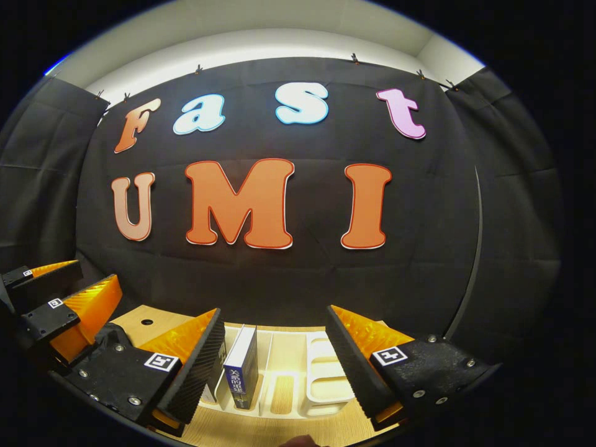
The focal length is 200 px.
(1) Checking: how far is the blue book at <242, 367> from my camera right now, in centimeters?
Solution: Around 21.1 cm.
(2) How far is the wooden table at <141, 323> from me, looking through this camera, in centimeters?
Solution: Approximately 52.4 cm.
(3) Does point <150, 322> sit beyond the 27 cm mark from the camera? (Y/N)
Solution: Y
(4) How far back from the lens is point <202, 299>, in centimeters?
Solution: It's 65.3 cm away.
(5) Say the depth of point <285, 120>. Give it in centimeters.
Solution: About 54.7 cm from the camera.
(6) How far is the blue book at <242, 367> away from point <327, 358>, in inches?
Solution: approx 7.5 in
